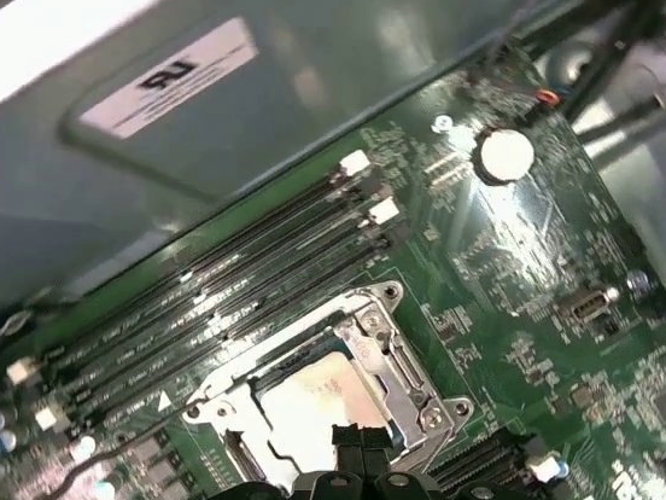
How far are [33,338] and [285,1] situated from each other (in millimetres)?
180

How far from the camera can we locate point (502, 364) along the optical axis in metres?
0.194

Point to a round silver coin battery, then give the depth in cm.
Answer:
[507,152], 18.7 cm

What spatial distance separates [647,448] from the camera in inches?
7.65

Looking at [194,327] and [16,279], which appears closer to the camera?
[16,279]

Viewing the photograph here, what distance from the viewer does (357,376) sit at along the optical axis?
0.186 meters

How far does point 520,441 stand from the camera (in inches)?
7.08

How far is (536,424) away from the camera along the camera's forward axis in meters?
0.194

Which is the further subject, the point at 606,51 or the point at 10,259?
the point at 606,51

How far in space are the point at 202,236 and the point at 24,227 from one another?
8.6cm

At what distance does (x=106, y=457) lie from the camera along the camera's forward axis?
194mm

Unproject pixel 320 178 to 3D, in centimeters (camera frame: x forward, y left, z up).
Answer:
(19.1, 0.5, 2.8)

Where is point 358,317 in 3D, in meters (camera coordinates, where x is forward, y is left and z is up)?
(0.189, -0.010, -0.027)

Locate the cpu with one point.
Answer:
(309, 403)

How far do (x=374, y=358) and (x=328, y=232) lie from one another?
53 mm

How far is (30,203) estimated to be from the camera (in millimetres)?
97

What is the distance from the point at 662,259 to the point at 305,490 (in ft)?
0.616

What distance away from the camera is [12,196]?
0.296 feet

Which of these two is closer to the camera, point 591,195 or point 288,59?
point 288,59
